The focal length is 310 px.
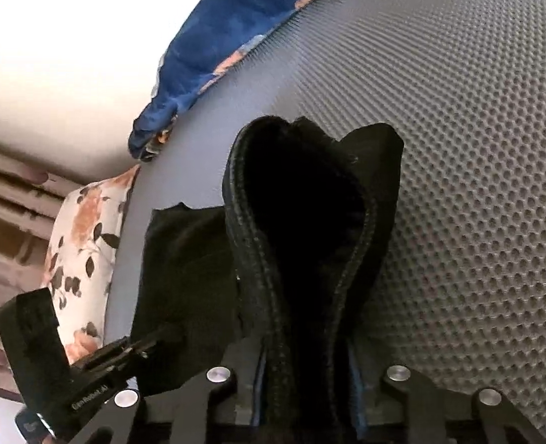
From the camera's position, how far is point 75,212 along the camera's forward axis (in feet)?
2.718

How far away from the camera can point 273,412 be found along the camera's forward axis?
0.073 m

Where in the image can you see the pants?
(307, 206)

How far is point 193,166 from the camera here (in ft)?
1.407

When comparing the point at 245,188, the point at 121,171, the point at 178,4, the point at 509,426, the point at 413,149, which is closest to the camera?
the point at 509,426

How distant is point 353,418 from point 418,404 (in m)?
0.017

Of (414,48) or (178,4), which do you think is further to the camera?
(178,4)

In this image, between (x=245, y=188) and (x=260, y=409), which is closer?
(x=260, y=409)

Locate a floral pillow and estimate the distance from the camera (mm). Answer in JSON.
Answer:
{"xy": [81, 237], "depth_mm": 765}

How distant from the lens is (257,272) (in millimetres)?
91

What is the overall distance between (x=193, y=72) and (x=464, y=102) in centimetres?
42.9

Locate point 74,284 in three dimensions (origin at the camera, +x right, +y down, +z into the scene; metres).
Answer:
(-0.551, 0.162, 0.717)

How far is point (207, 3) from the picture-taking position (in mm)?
357

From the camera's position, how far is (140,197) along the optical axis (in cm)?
66.6

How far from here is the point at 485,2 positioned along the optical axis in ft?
0.443

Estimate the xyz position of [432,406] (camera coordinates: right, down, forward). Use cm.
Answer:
(3.8, 4.5, 5.8)

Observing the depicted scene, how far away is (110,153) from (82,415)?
94.4 cm

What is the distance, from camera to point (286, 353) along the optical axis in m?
0.081

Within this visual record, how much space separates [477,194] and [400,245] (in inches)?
1.82
